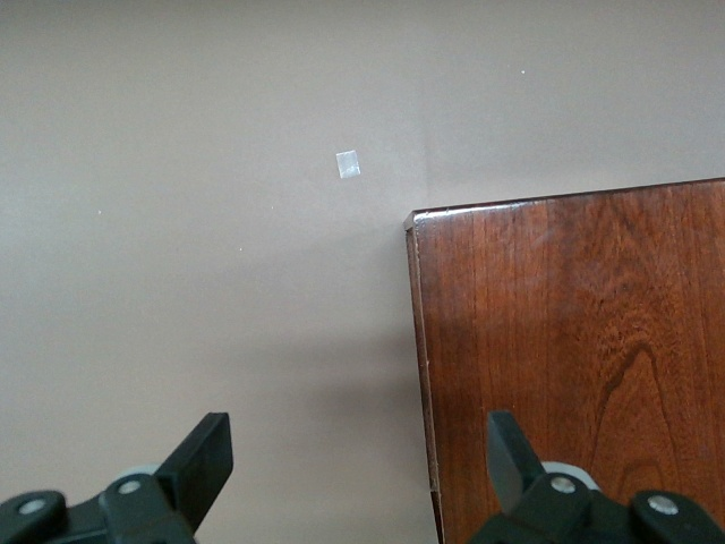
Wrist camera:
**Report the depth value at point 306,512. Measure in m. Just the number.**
0.551

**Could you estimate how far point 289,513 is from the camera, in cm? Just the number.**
55.2

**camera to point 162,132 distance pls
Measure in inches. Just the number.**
20.7

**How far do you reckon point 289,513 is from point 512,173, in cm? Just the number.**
50.0

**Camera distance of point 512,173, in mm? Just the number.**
512

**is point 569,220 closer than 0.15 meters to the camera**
No.

